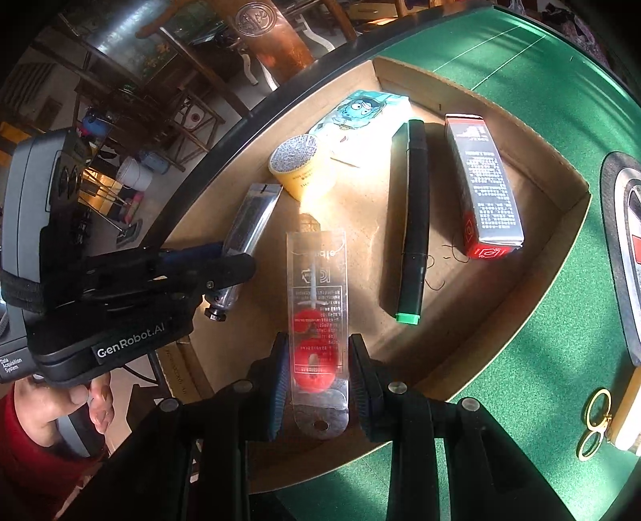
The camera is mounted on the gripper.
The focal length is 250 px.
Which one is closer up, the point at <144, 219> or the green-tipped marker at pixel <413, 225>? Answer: The green-tipped marker at pixel <413, 225> is in front.
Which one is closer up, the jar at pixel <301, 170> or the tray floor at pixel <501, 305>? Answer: The tray floor is in front.
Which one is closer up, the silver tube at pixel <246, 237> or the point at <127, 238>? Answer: The silver tube at pixel <246, 237> is in front.
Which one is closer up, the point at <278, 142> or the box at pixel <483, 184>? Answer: The box at pixel <483, 184> is in front.
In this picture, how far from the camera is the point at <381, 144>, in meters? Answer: Depth: 0.159 meters.
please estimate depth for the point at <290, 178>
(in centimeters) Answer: It's roughly 15.1 centimeters from the lens.
